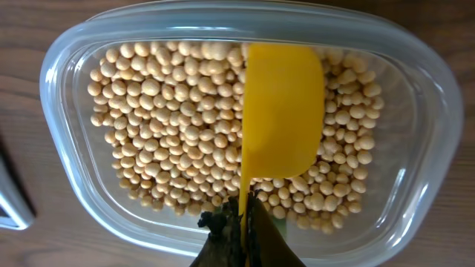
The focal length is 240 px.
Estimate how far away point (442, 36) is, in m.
0.129
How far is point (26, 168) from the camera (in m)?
0.233
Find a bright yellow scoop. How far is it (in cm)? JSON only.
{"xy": [284, 97], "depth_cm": 9.6}
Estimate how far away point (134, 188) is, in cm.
14.0
